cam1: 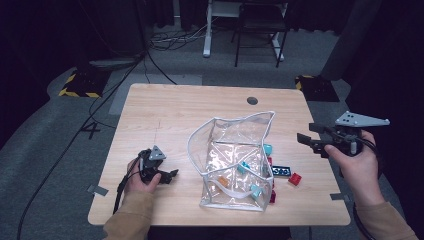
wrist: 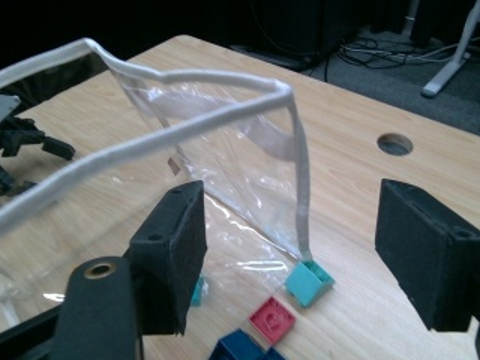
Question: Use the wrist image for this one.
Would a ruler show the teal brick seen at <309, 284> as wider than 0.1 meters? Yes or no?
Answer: no

